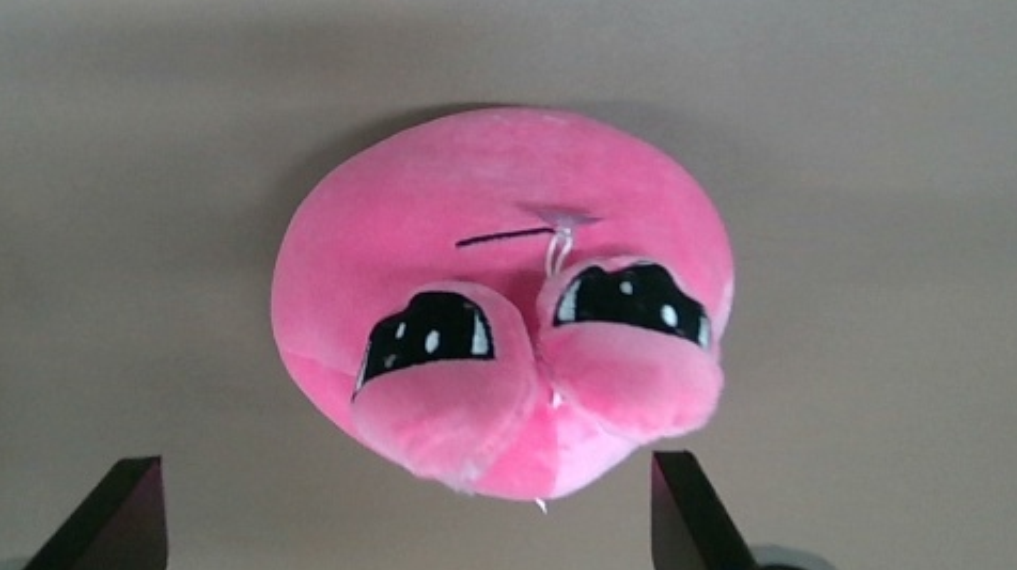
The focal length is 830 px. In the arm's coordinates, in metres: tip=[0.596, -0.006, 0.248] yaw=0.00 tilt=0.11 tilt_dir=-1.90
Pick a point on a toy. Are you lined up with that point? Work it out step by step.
Toy: at (505, 287)
Spot straight below the gripper: (437, 291)
Offset right in the image ≈ 0.021 m
Offset up in the image ≈ -0.005 m
Image right, in the arm's axes = (cos(yaw), sin(yaw)) = (cos(0.00), sin(0.00)) = (1.000, 0.000)
Image up, in the arm's axes = (-sin(yaw), cos(yaw)) = (0.000, 1.000)
Move = offset right × image right + offset up × image up = 0.021 × (1.000, 0.000) + (-0.005) × (0.000, 1.000) = (0.021, -0.005) m
New position = tip + move = (0.596, -0.006) + (0.021, -0.005) = (0.617, -0.011) m
Distance to move = √(0.021² + (-0.005)²) = 0.022 m
Lined up (within 0.02 m)? 0.022 ≥ 0.02, so no
